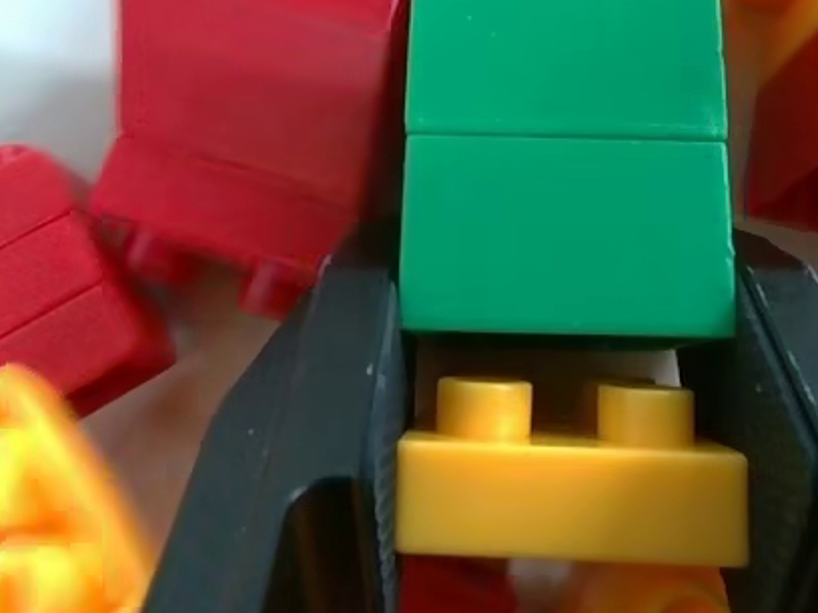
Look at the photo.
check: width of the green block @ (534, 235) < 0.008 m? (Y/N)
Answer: N
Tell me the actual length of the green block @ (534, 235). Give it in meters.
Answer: 0.031 m or so.
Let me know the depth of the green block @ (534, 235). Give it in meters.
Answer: Depth: 0.075 m.
